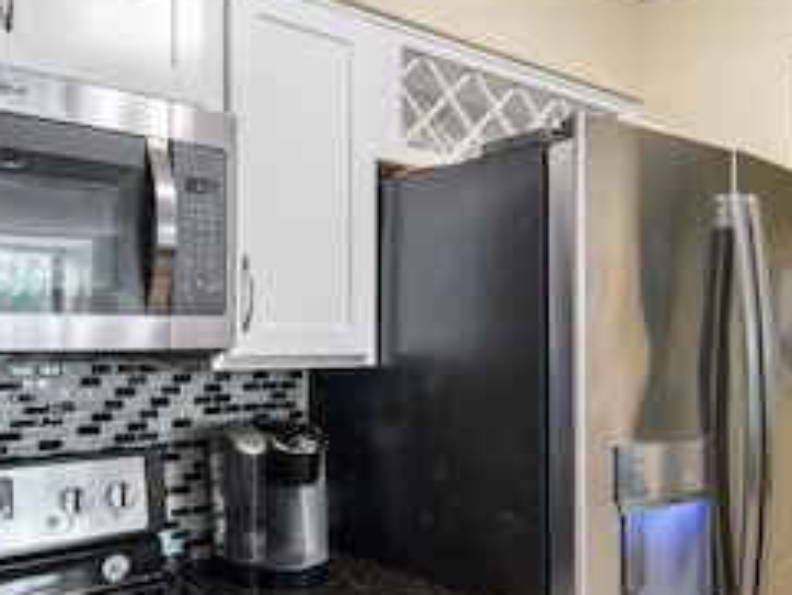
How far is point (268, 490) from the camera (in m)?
1.65
